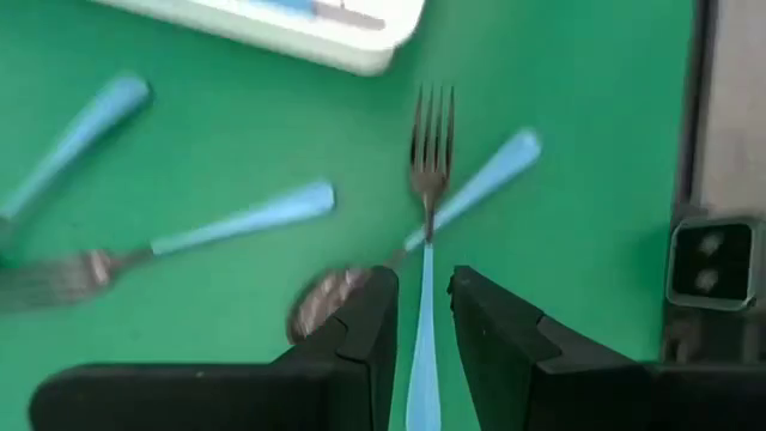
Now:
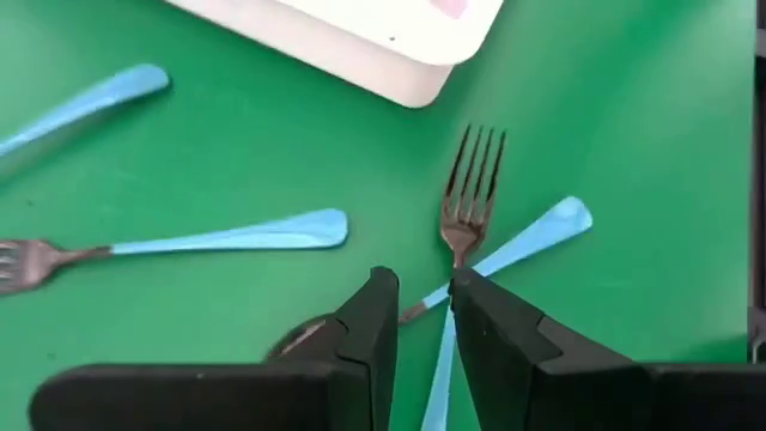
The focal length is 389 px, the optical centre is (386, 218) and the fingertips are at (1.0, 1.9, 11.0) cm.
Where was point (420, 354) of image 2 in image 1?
[406, 297]
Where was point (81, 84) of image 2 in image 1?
[76, 106]
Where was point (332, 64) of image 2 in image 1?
[293, 49]
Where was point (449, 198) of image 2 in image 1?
[414, 157]
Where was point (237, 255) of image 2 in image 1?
[250, 235]
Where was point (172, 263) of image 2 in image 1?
[203, 251]
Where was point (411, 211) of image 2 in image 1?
[384, 167]
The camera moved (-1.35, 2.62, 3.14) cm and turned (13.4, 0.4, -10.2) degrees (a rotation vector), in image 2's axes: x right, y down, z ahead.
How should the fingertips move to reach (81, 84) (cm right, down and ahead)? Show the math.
Same point in image 1: (76, 106)
Lens distortion: small
Corrected for the turn = (76, 106) rotated by (-13.4, -0.4, 10.2) degrees = (104, 149)
Disparity in y = 149 - 84 = 65 px
Pixels from centre = 149 - 218 = -69 px
Depth = (focal length × move down - pixels from centre × move ahead) / disparity = (389 × 2.62 - (-69) × 3.14) / 65 = (1019.18 - (-216.66)) / 65 = 1235.84 / 65 = 19.0 cm
Right of the camera ≈ -15.1 cm
Down from the camera ≈ -6.7 cm
From the fingertips = (right, down, depth) - fingertips = (-15.1, -6.7, 19.0) - (1.0, 1.9, 11.0) = (-16.1, -8.6, 8.0) cm
If I closed now, would that point be between the fingertips? no
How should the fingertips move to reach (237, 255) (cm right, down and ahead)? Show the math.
Same point in image 1: (250, 235)
Lens distortion: small
Corrected for the turn = (250, 235) rotated by (-13.4, -0.4, 10.2) degrees = (234, 302)
Disparity in y = 302 - 255 = 47 px
Pixels from centre = 302 - 218 = 84 px
Depth = (focal length × move down - pixels from centre × move ahead) / disparity = (389 × 2.62 - 84 × 3.14) / 47 = (1019.18 - 263.76) / 47 = 755.42 / 47 = 16.1 cm
Right of the camera = (x - centre x) × depth / focal length = (237 - 386) × 16.1 / 389 = -6.2 cm
Down from the camera = (y - centre y) × depth / focal length = (255 - 218) × 16.1 / 389 = 1.5 cm
From the fingertips = (right, down, depth) - fingertips = (-6.2, 1.5, 16.1) - (1.0, 1.9, 11.0) = (-7.2, -0.4, 5.1) cm
If I closed now, would that point be between the fingertips? no
